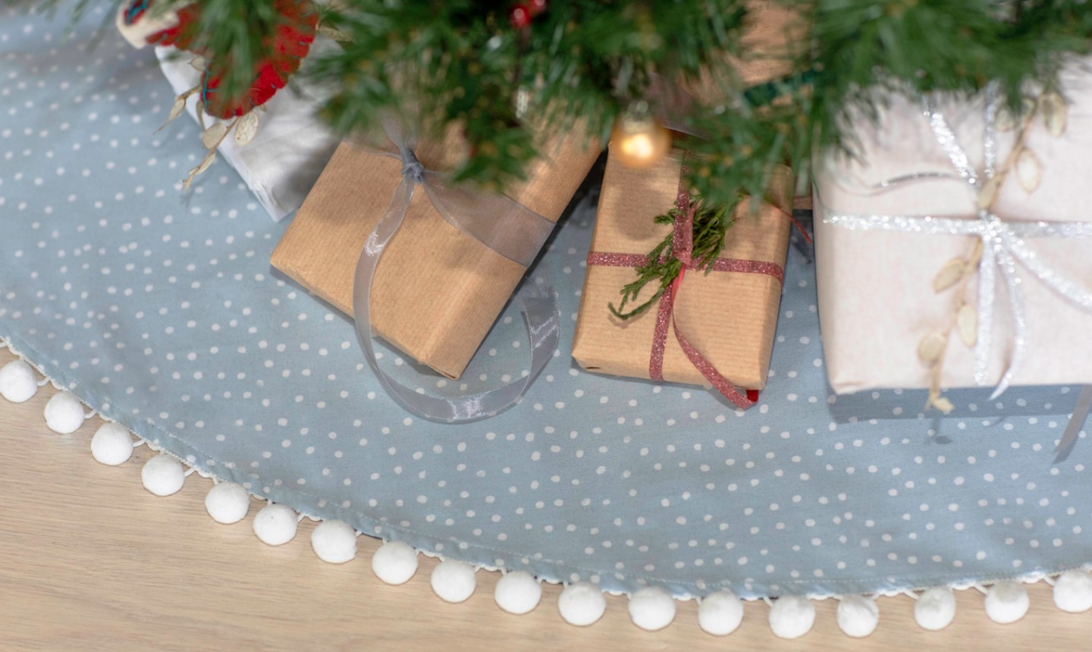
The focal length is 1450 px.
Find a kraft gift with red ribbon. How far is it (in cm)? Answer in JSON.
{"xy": [696, 300], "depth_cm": 92.2}
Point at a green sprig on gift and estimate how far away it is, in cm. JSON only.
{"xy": [667, 259], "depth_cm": 91.3}
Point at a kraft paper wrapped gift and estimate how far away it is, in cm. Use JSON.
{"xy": [422, 253], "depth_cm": 94.1}
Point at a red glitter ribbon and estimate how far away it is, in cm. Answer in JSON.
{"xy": [673, 293], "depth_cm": 91.7}
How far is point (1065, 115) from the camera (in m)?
0.777
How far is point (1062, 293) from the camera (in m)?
0.794
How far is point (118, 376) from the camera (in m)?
1.000
